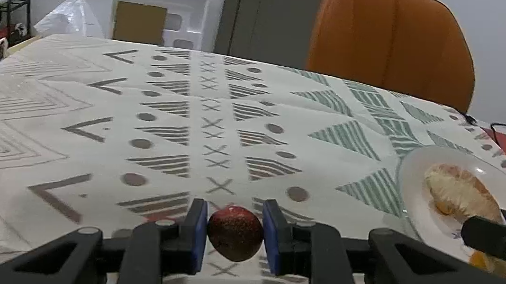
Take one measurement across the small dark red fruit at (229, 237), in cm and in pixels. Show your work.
Physical size ≈ 2.0 cm
Endpoints: (216, 251), (254, 214)
Apparent size = sqrt((254 - 216)^2 + (251 - 214)^2) = 53 px
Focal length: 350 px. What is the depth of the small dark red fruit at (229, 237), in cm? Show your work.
Distance from the camera = focal length * physical size / apparent size = 350 * 2.0 / 53 = 13.2 cm
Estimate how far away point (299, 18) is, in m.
1.652
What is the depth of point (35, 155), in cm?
24.6
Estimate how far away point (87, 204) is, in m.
0.218
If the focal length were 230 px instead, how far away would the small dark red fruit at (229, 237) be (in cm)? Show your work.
Distance from the camera = focal length * physical size / apparent size = 230 * 2.0 / 53 = 8.7 cm
